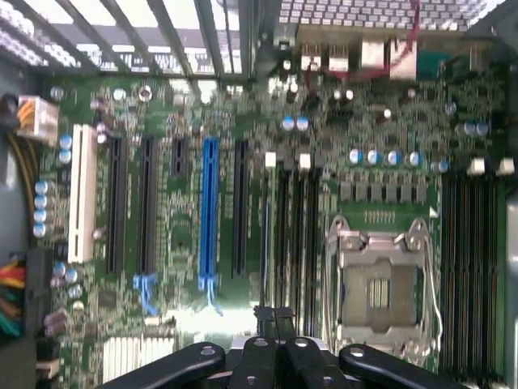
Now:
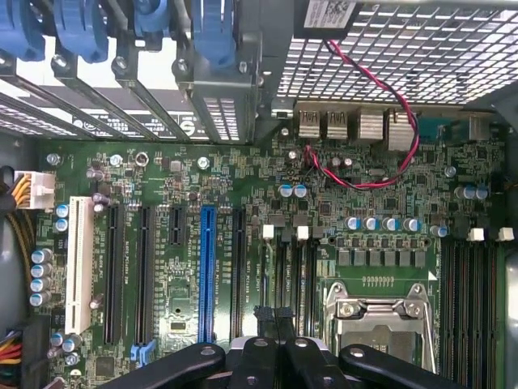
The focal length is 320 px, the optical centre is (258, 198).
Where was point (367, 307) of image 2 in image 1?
[368, 241]
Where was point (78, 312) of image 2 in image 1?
[81, 241]
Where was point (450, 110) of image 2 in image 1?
[451, 39]
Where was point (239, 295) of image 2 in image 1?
[241, 230]
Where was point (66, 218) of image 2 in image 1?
[70, 149]
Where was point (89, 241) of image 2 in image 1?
[92, 171]
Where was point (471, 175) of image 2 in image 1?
[471, 113]
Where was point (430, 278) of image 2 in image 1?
[431, 215]
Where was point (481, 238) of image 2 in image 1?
[482, 169]
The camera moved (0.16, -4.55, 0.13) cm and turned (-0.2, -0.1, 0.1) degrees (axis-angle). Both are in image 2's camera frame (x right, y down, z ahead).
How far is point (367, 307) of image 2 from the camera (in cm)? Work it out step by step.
Same point in image 1: (368, 241)
Lens distortion: small
Corrected for the turn = (368, 241) rotated by (0.2, 0.1, -0.1) degrees = (369, 240)
Disparity in y = 240 - 307 = -67 px
Pixels from centre = 240 - 198 = 42 px
Depth = (focal length * move down - pixels from centre * move ahead) / disparity = (320 * (-4.55) - 42 * 0.13) / (-67) = (-1456 - 5.46) / (-67) = -1461.46 / (-67) = 21.8 cm
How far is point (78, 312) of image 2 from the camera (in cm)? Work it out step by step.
Same point in image 1: (81, 241)
Lens distortion: small
Corrected for the turn = (81, 241) rotated by (0.2, 0.1, -0.1) degrees = (82, 240)
Disparity in y = 240 - 312 = -72 px
Pixels from centre = 240 - 198 = 42 px
Depth = (focal length * move down - pixels from centre * move ahead) / disparity = (320 * (-4.55) - 42 * 0.13) / (-72) = (-1456 - 5.46) / (-72) = -1461.46 / (-72) = 20.3 cm
